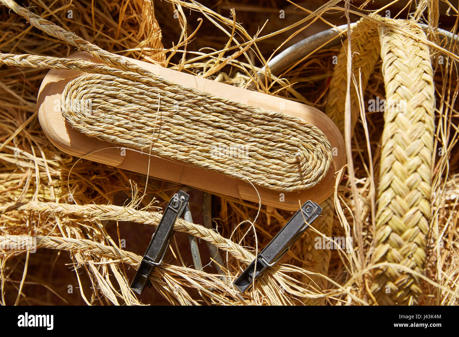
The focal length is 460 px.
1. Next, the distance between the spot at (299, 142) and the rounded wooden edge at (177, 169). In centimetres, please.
9.6 cm
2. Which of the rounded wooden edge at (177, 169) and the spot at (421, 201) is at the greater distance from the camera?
the rounded wooden edge at (177, 169)
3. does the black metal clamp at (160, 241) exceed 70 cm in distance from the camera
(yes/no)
no
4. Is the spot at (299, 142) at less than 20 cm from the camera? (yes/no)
no
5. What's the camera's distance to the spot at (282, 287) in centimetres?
34.2 cm
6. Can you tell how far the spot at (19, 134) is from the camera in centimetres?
39.9 cm
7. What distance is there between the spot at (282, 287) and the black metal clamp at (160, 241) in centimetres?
9.6 cm
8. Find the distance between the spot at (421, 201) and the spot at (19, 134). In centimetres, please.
32.3 cm
